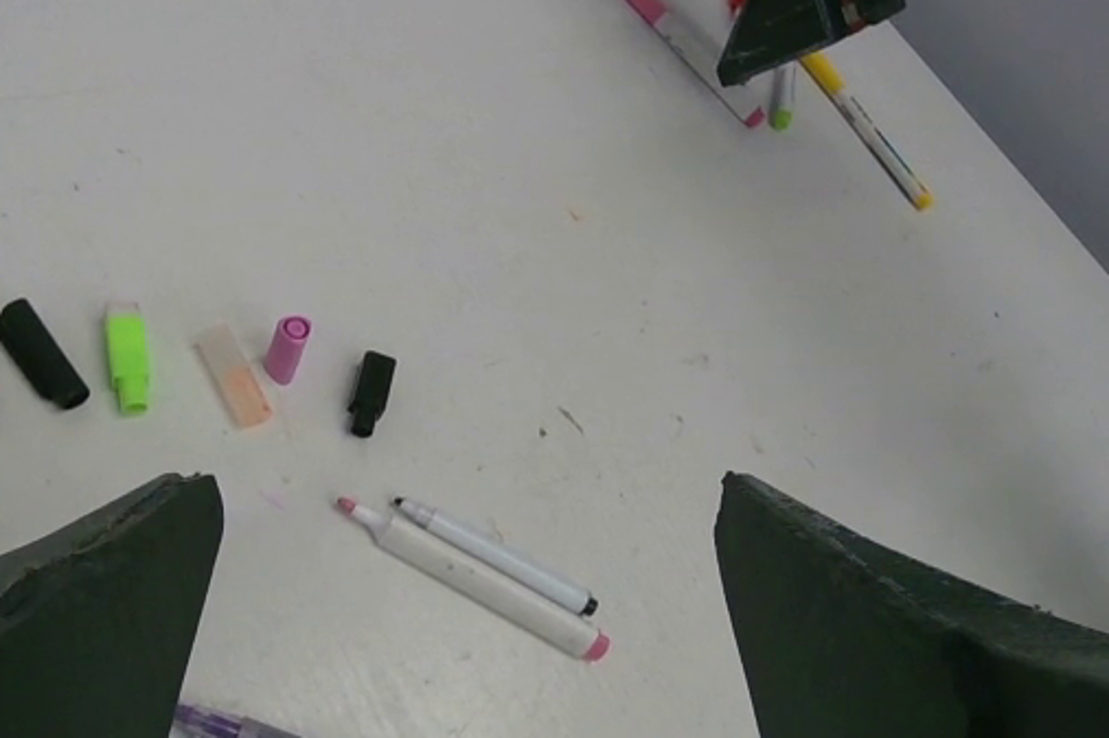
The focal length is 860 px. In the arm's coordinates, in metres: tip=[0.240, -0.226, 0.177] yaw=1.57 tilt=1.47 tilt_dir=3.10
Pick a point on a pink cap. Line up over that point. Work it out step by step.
Pink cap: pixel (292, 329)
Spot straight below the gripper: (279, 701)
Gap right in the picture ≈ -0.018 m
Gap up in the picture ≈ 0.120 m
Picture right, in the arm's axes = (cos(yaw), sin(yaw)) = (cos(1.57), sin(1.57)) = (0.001, 1.000)
Picture up, in the arm's axes = (-sin(yaw), cos(yaw)) = (-1.000, 0.001)
Move = gap right × picture right + gap up × picture up = -0.018 × (0.001, 1.000) + 0.120 × (-1.000, 0.001) = (-0.120, -0.018) m
Target = tip + move = (0.240, -0.226) + (-0.120, -0.018) = (0.120, -0.244) m
Distance to move = √((-0.120)² + (-0.018)²) = 0.121 m
Already lined up (within 0.02 m)? 0.121 ≥ 0.02, so no
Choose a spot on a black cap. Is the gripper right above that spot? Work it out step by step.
Black cap: pixel (25, 338)
Spot straight below the gripper: (279, 701)
Gap right in the picture ≈ -0.104 m
Gap up in the picture ≈ 0.105 m
Picture right, in the arm's axes = (cos(yaw), sin(yaw)) = (cos(1.57), sin(1.57)) = (0.001, 1.000)
Picture up, in the arm's axes = (-sin(yaw), cos(yaw)) = (-1.000, 0.001)
Move = gap right × picture right + gap up × picture up = -0.104 × (0.001, 1.000) + 0.105 × (-1.000, 0.001) = (-0.105, -0.104) m
Target = tip + move = (0.240, -0.226) + (-0.105, -0.104) = (0.135, -0.330) m
Distance to move = √((-0.105)² + (-0.104)²) = 0.148 m
Lined up (within 0.02 m)? 0.148 ≥ 0.02, so no
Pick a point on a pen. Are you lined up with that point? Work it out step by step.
Pen: pixel (439, 524)
Spot straight below the gripper: (279, 701)
Gap right in the picture ≈ 0.048 m
Gap up in the picture ≈ 0.067 m
Picture right, in the arm's axes = (cos(yaw), sin(yaw)) = (cos(1.57), sin(1.57)) = (0.001, 1.000)
Picture up, in the arm's axes = (-sin(yaw), cos(yaw)) = (-1.000, 0.001)
Move = gap right × picture right + gap up × picture up = 0.048 × (0.001, 1.000) + 0.067 × (-1.000, 0.001) = (-0.067, 0.048) m
Target = tip + move = (0.240, -0.226) + (-0.067, 0.048) = (0.173, -0.178) m
Distance to move = √((-0.067)² + 0.048²) = 0.082 m
Lined up (within 0.02 m)? 0.082 ≥ 0.02, so no
